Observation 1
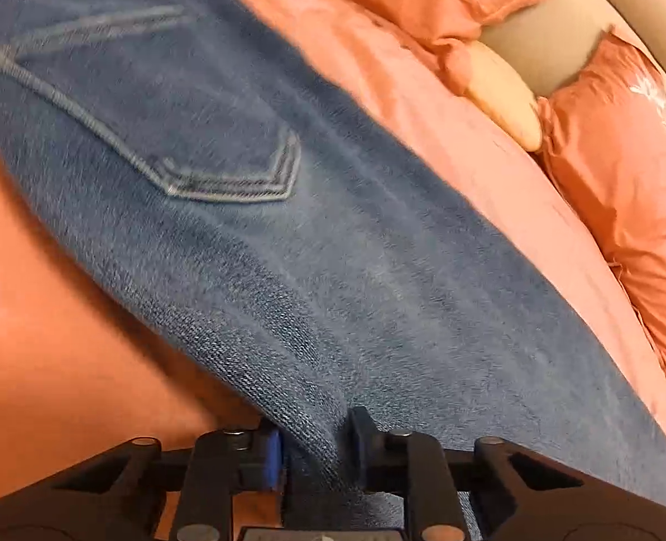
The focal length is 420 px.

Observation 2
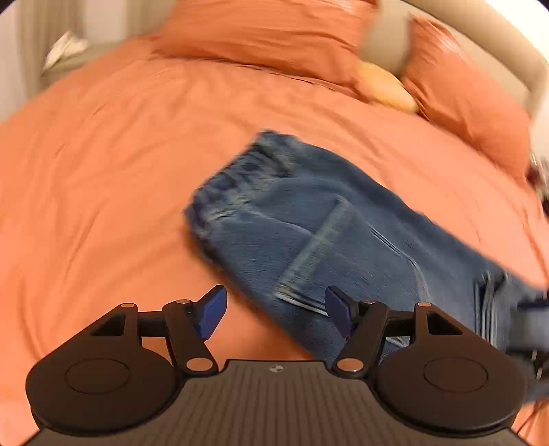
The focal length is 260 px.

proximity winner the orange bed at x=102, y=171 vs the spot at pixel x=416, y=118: the orange bed at x=102, y=171
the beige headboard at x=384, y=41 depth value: 65.0 cm
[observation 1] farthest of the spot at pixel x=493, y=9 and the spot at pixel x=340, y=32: the spot at pixel x=493, y=9
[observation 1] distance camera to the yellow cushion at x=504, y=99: 61.6 cm
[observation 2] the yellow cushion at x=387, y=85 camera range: 60.9 cm
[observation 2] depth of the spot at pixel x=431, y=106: 62.1 cm
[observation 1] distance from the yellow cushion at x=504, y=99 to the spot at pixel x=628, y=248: 35.5 cm
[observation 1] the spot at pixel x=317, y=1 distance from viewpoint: 49.6 cm
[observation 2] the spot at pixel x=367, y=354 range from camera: 6.4 cm
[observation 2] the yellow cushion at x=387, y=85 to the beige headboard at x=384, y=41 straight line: 24.5 cm
